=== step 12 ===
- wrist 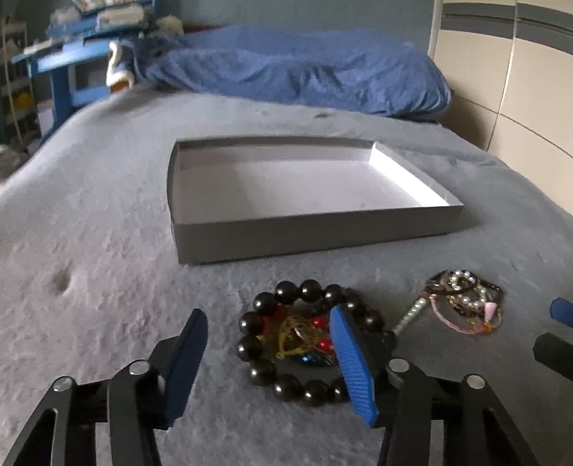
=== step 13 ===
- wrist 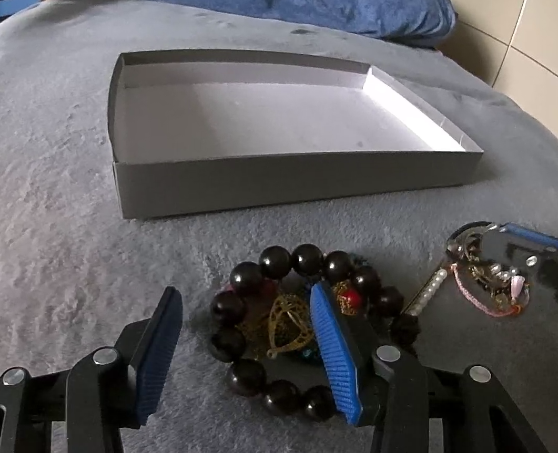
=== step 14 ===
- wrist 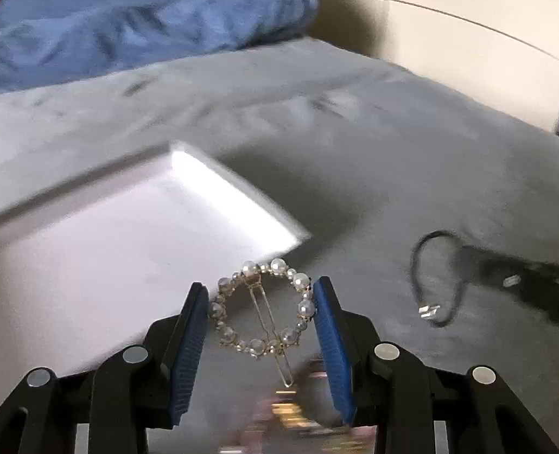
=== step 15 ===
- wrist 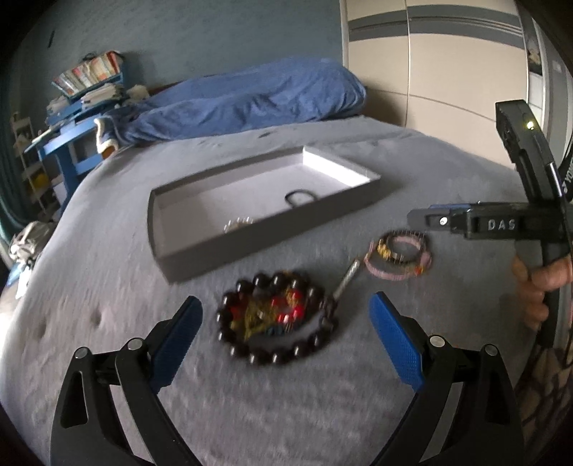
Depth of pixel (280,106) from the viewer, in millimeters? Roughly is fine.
Approximately 932 millimetres.

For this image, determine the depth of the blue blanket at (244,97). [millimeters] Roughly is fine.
Looks like 888 millimetres.

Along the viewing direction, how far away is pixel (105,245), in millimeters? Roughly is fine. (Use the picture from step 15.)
Estimated at 244 millimetres.

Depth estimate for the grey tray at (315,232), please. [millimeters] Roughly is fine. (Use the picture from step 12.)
Looks like 205 millimetres.

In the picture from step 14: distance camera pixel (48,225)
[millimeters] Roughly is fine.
Depth: 263 millimetres.

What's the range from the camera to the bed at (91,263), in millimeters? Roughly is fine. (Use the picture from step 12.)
Maybe 176 millimetres.

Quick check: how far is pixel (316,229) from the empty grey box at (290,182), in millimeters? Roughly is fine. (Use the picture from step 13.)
31 millimetres

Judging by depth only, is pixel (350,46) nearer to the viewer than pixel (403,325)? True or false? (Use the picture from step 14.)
false

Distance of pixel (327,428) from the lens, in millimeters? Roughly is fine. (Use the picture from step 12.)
The depth is 107 millimetres.

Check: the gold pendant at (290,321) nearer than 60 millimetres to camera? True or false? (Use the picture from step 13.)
false

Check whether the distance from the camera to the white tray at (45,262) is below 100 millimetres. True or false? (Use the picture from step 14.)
false

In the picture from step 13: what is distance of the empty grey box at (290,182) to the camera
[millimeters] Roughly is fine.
176 millimetres or so.

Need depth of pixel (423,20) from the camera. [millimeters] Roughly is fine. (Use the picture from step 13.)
It's about 815 millimetres away.

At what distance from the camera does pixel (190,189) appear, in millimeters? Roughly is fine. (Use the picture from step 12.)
About 280 millimetres.

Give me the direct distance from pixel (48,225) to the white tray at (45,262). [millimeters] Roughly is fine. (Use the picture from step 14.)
Roughly 48 millimetres.

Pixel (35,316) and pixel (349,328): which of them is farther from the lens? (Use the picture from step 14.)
That would be pixel (35,316).

